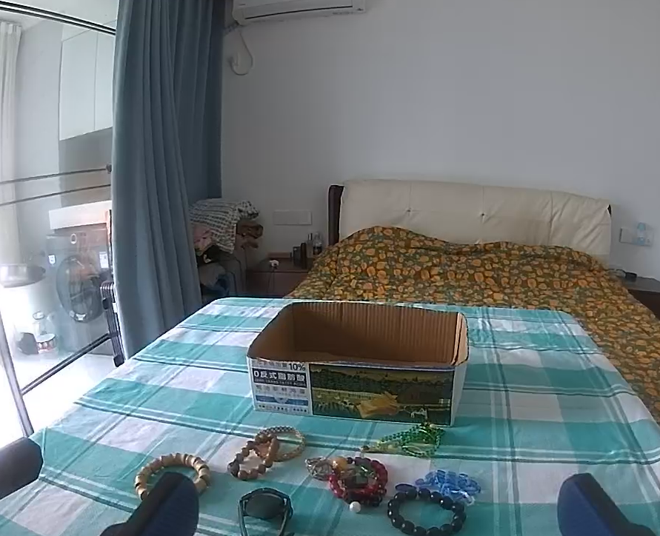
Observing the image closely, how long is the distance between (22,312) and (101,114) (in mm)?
1443

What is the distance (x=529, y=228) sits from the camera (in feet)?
8.155

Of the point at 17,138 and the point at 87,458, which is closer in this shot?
the point at 87,458

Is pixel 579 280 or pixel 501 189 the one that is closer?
pixel 579 280

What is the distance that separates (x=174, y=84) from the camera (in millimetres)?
2309

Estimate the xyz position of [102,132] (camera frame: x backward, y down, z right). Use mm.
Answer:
(-2643, -937, -1492)

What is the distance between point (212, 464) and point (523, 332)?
657mm

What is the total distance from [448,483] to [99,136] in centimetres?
299.2

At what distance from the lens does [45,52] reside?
2.589 meters

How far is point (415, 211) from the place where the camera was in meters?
2.630

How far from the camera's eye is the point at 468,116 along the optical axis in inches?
102.73

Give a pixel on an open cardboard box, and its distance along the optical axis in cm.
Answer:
[358,375], 55.3 cm

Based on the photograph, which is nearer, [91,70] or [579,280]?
[579,280]

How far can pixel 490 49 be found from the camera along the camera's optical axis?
2.490 meters

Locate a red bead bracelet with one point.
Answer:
(358, 477)

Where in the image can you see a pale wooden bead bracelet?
[171,471]

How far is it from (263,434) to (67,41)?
330.9 centimetres

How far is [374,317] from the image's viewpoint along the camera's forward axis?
2.424 ft

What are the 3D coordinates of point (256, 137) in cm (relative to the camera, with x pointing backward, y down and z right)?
(-295.0, -88.3, -49.7)

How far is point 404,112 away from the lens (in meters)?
2.694

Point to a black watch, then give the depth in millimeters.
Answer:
[266,521], 388 millimeters

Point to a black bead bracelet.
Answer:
(427, 514)
